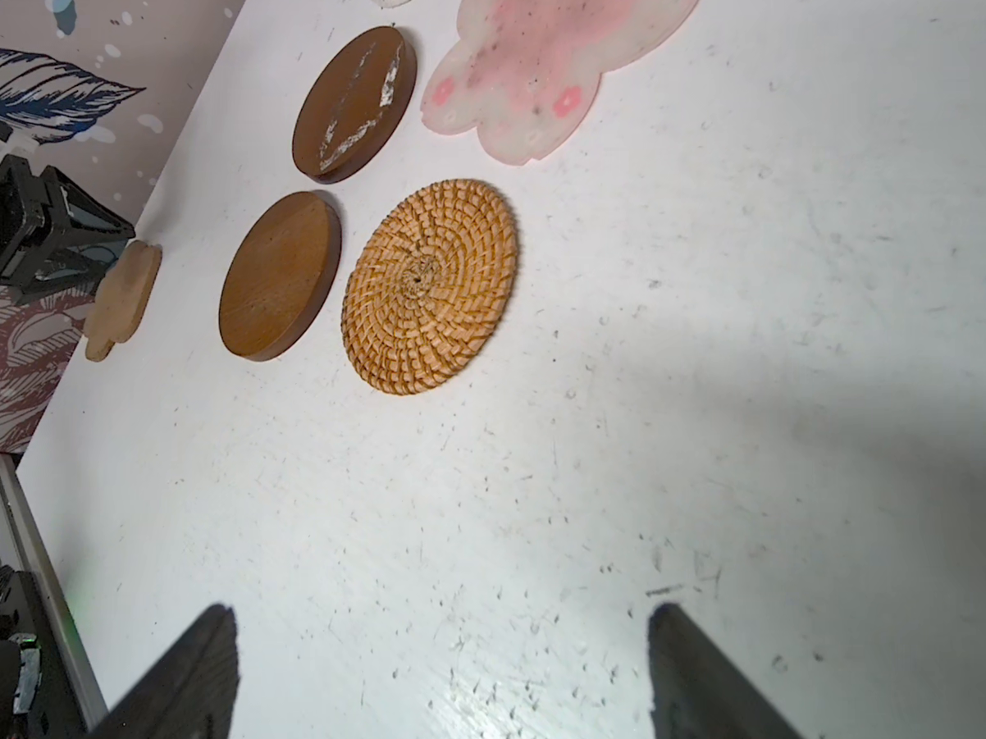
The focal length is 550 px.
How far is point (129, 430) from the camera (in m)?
0.428
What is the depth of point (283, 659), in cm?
24.9
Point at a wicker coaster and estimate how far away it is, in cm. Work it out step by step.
Pixel: (431, 280)
Endpoints: (382, 390), (478, 181)
Size in the image = sqrt((478 - 382)^2 + (390 - 181)^2) = 230 px
Physical size: about 10.7 cm
Distance from the camera = focal length * physical size / size in the image = 550 * 10.7 / 230 = 25.6 cm
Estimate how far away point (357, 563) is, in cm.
24.3
